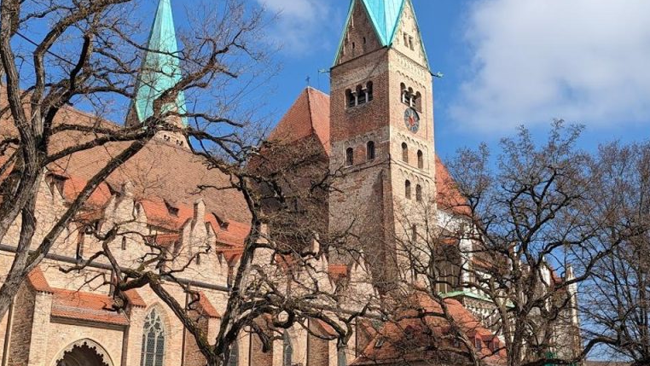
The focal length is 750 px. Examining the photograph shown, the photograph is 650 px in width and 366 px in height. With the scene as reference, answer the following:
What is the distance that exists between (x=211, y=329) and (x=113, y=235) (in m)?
13.0

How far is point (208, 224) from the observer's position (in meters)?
29.4

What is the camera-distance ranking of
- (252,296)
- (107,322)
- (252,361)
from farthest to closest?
(252,361) → (107,322) → (252,296)

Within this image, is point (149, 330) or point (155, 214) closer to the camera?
point (149, 330)

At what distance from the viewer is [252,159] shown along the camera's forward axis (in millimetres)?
14538

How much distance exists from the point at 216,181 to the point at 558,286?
2358 centimetres

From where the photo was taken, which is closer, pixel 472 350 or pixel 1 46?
pixel 1 46

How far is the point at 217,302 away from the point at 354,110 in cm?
1921

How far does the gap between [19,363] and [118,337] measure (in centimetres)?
374

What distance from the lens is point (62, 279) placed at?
77.5 ft

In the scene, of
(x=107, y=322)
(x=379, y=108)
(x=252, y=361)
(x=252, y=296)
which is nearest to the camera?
(x=252, y=296)

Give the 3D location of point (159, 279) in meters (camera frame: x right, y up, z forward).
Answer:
(-2.84, -1.65, 12.99)

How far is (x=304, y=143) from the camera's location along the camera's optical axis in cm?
1609

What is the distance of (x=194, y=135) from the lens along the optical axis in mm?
12192

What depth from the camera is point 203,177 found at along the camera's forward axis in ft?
125

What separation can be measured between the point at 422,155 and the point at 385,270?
20.9 meters

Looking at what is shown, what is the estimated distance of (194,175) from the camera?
1496 inches

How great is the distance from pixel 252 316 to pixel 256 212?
6.18 ft

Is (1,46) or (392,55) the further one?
(392,55)

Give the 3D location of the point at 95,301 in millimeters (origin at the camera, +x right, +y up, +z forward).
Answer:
(-7190, -3728, 23860)

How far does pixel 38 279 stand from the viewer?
69.6ft

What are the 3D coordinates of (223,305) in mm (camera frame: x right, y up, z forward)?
(-3856, -4693, 28821)

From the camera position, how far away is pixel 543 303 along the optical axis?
19906mm
